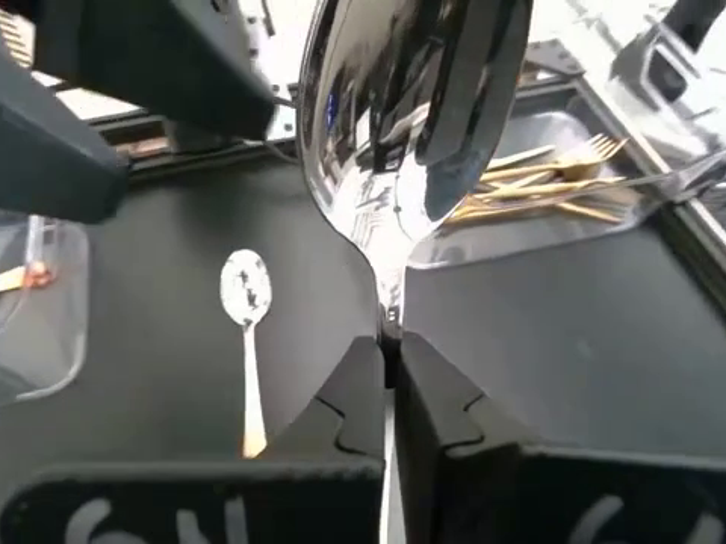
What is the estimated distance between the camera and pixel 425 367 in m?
0.085

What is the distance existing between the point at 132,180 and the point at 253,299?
171 millimetres

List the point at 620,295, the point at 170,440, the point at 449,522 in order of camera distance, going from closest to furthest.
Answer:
the point at 449,522 → the point at 170,440 → the point at 620,295

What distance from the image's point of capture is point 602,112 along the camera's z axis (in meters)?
0.487

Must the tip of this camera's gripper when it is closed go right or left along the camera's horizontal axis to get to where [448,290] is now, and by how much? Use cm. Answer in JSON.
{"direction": "right", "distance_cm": 6.4}

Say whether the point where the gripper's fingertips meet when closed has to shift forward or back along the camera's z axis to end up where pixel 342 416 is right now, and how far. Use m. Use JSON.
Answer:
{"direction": "back", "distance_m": 0.043}

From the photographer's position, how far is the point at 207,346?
0.347m

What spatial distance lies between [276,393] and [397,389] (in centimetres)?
26.2

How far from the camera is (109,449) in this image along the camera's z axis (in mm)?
303

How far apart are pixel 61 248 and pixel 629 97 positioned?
1.753 feet

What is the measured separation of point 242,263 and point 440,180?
0.284m

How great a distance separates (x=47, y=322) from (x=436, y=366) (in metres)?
0.355

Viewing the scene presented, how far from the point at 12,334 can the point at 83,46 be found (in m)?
0.300

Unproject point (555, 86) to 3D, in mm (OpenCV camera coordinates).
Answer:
(193, -186, 503)

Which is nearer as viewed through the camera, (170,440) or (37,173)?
(37,173)

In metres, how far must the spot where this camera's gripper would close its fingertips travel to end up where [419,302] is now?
0.276

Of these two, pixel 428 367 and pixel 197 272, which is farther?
pixel 197 272

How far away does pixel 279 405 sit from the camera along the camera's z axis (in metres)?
0.330

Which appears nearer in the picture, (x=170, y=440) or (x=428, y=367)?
(x=428, y=367)

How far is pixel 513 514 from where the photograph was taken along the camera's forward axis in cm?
4.5

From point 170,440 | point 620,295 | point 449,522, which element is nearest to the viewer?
point 449,522

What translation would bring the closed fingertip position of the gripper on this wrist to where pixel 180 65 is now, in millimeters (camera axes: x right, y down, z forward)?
(-47, -69, 6)

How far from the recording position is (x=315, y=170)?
0.098m

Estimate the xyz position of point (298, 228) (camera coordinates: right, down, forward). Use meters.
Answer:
(-0.055, -0.036, 0.410)

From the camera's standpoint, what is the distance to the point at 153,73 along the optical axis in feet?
0.390

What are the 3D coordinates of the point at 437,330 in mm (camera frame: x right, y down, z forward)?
(55, 44, 371)

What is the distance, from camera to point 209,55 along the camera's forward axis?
112mm
